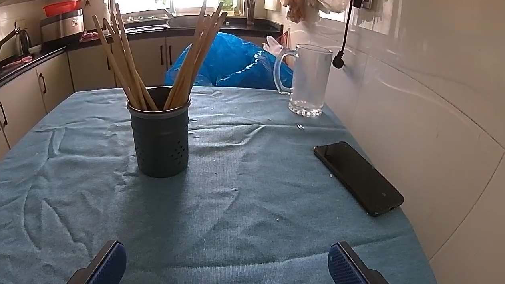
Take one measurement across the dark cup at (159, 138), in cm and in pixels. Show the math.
Physical size ~ 7.0 cm
Endpoints: (134, 139), (188, 138)
Size in pixels = sqrt((188 - 134)**2 + (139 - 138)**2) = 54 px
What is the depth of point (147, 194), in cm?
30.0
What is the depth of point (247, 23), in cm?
165.2
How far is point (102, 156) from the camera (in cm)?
35.9
